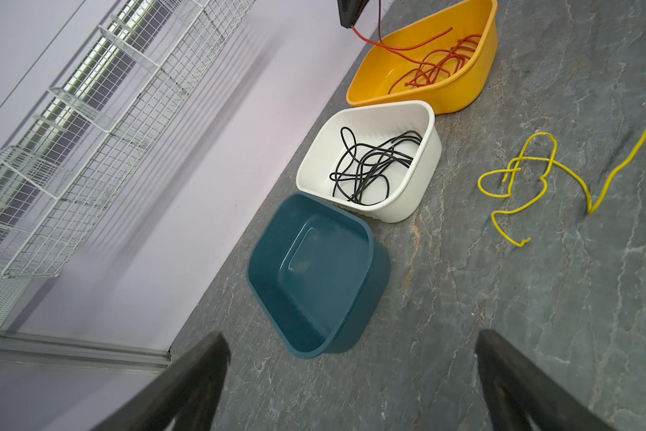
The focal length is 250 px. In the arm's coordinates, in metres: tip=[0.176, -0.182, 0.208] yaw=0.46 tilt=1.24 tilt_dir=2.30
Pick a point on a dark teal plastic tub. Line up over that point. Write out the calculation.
Dark teal plastic tub: at (320, 265)
Spot straight below the gripper: (483, 389)
Gap right in the image: about -0.195 m
Gap up in the image: about 0.166 m
Image right, in the arm's axes = (cos(yaw), sin(yaw)) = (cos(0.46), sin(0.46)) = (0.896, 0.444)
Image up, in the arm's axes = (-sin(yaw), cos(yaw)) = (-0.444, 0.896)
Move = gap right * image right + gap up * image up = -0.195 * (0.896, 0.444) + 0.166 * (-0.444, 0.896) = (-0.248, 0.062) m
New position = tip + move = (0.176, -0.182) + (-0.248, 0.062) = (-0.072, -0.120) m
Distance to move = sqrt((-0.248)^2 + 0.062^2) = 0.256 m
Lined up before moving (within 0.02 m)? 0.256 >= 0.02, so no
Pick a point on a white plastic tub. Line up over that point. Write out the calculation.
White plastic tub: at (377, 121)
Spot straight below the gripper: (483, 389)
Gap right in the image: about -0.042 m
Gap up in the image: about 0.351 m
Image right, in the arm's axes = (cos(yaw), sin(yaw)) = (cos(0.46), sin(0.46)) = (0.896, 0.444)
Image up, in the arm's axes = (-sin(yaw), cos(yaw)) = (-0.444, 0.896)
Move = gap right * image right + gap up * image up = -0.042 * (0.896, 0.444) + 0.351 * (-0.444, 0.896) = (-0.193, 0.296) m
New position = tip + move = (0.176, -0.182) + (-0.193, 0.296) = (-0.017, 0.114) m
Distance to move = sqrt((-0.193)^2 + 0.296^2) = 0.353 m
Lined up before moving (within 0.02 m)? 0.353 >= 0.02, so no
